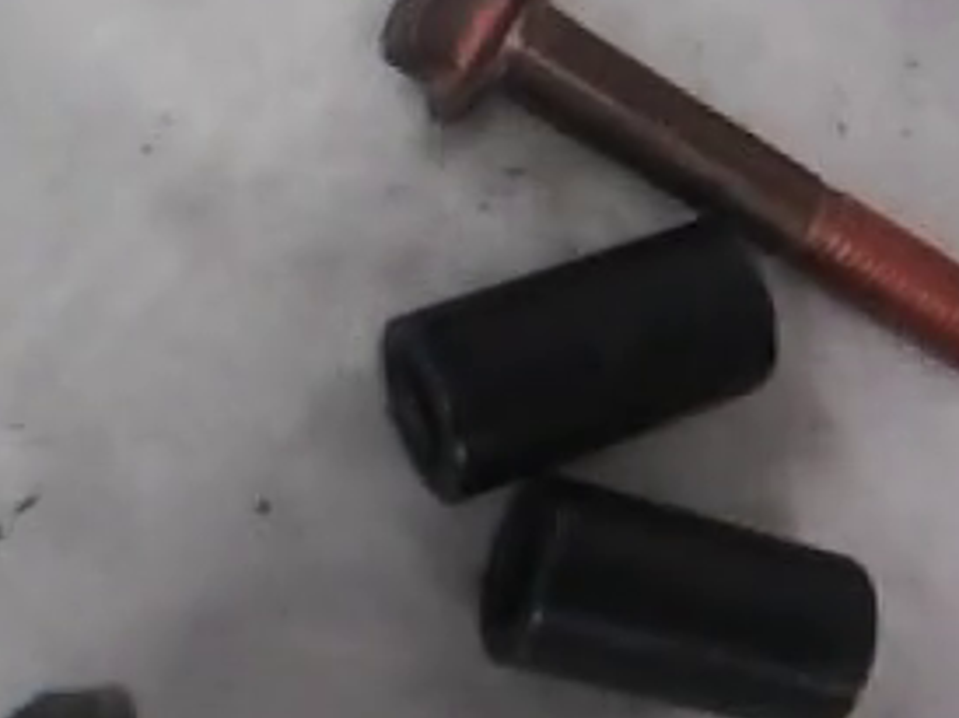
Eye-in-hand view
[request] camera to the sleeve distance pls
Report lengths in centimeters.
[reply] approximately 15.3 cm
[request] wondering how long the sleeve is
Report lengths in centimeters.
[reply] approximately 3.6 cm
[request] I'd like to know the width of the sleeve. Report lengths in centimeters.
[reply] approximately 1.7 cm
